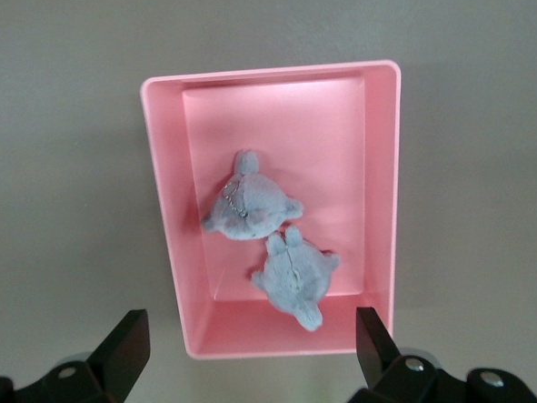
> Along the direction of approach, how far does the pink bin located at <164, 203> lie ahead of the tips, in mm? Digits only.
209
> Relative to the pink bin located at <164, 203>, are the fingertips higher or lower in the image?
lower
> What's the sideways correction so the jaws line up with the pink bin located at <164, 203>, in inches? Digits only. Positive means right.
-4.1
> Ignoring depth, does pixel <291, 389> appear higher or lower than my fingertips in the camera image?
lower
